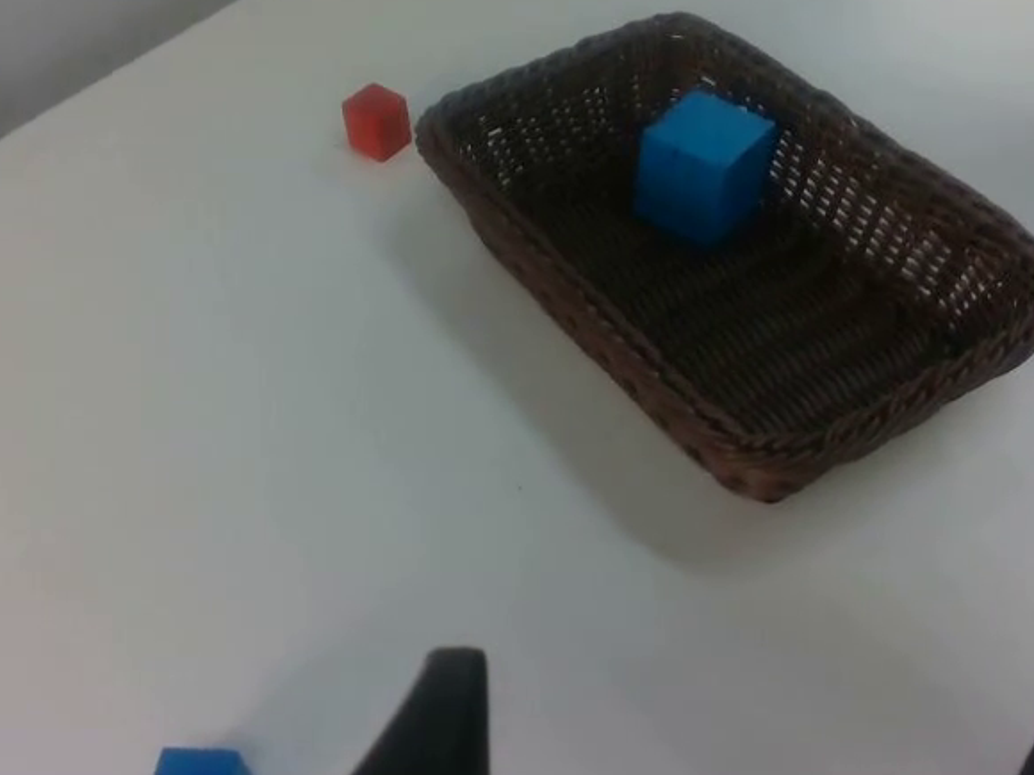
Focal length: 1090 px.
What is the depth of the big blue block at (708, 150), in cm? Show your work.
True size ≈ 7.0 cm
Edges: (675, 232), (728, 101)
Size in the image = √((728 - 675)² + (232 - 101)²) = 141 px
Distance from the camera = focal length × true size / size in the image = 1090 × 7.0 / 141 = 54.1 cm
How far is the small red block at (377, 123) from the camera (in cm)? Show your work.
True size ≈ 4.4 cm
Edges: (369, 84), (385, 159)
Size in the image = √((385 - 369)² + (159 - 84)²) = 77 px
Distance from the camera = focal length × true size / size in the image = 1090 × 4.4 / 77 = 62.3 cm
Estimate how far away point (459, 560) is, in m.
0.471
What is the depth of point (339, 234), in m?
0.616
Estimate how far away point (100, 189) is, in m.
0.656
